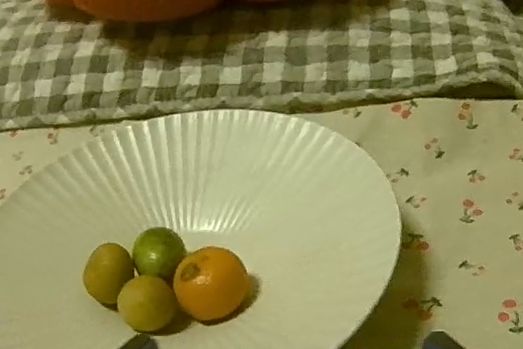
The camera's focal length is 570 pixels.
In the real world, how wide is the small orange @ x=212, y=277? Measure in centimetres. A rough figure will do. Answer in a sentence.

The small orange @ x=212, y=277 is roughly 3 cm across.

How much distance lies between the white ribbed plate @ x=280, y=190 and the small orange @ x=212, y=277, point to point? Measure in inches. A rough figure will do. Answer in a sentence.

The real-world distance between the white ribbed plate @ x=280, y=190 and the small orange @ x=212, y=277 is approximately 3 in.

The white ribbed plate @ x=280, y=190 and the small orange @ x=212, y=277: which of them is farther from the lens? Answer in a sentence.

Given the white ribbed plate @ x=280, y=190 and the small orange @ x=212, y=277, the farther one from the lens is the white ribbed plate.

